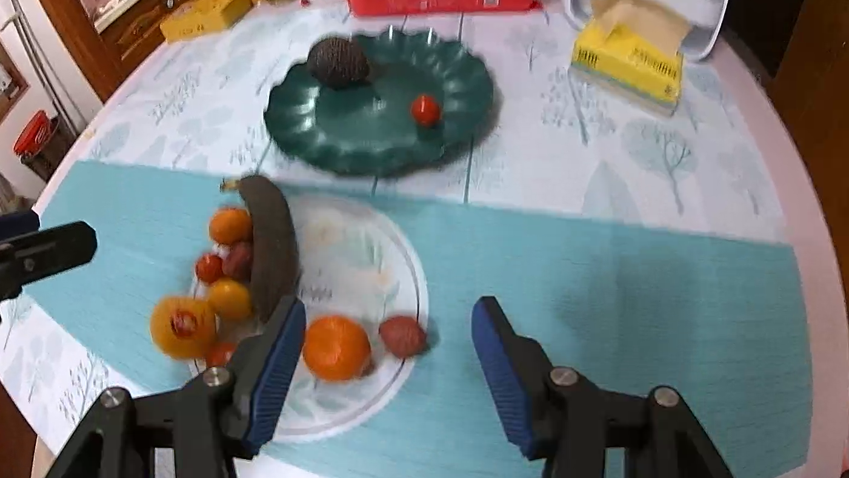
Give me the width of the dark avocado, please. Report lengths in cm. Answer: 6.5 cm.
